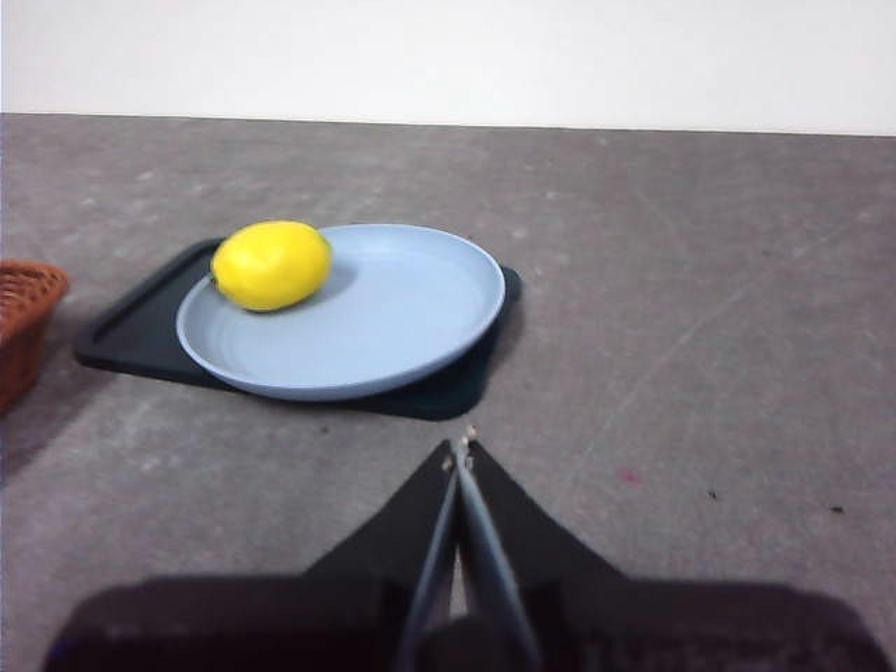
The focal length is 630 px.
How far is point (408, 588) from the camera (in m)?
0.074
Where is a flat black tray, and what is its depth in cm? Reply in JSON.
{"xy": [133, 333], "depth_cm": 41.7}
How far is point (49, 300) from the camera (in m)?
0.349
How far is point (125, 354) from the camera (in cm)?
39.3
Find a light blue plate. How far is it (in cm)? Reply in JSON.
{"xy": [378, 329], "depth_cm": 40.0}
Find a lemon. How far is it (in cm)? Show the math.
Position in the image: (272, 263)
Endpoints: (210, 266), (331, 266)
Span in the image = 331 - 210 = 121 px
Physical span ≈ 7.4 cm
Depth = focal length · physical span / span in the image = 630 · 7.4 / 121 = 38.5 cm
